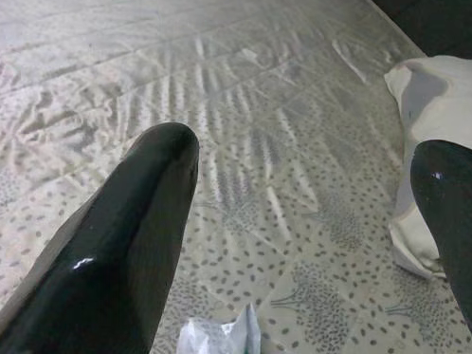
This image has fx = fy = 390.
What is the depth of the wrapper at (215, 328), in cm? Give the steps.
Real size ~ 7.6 cm
Edge pixels: (180, 328), (259, 328)
Apparent size = 259 - 180 = 79 px
Distance from the camera = focal length * real size / apparent size = 390 * 7.6 / 79 = 37.5 cm
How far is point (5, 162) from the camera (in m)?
0.478
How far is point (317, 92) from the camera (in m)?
0.819
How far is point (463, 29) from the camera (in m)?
1.044
